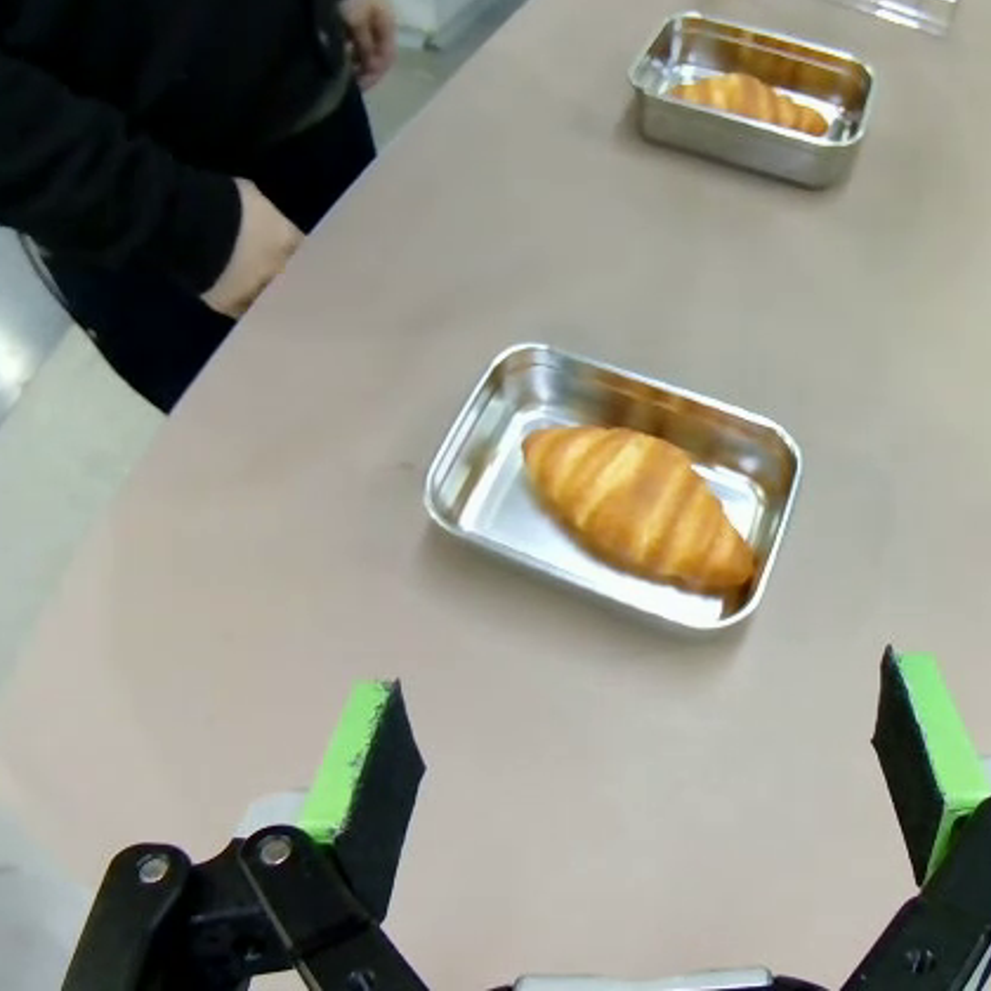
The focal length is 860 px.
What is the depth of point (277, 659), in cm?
44.2
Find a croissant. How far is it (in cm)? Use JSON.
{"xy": [628, 494], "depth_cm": 45.9}
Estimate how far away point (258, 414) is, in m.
0.520
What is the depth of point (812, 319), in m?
0.578
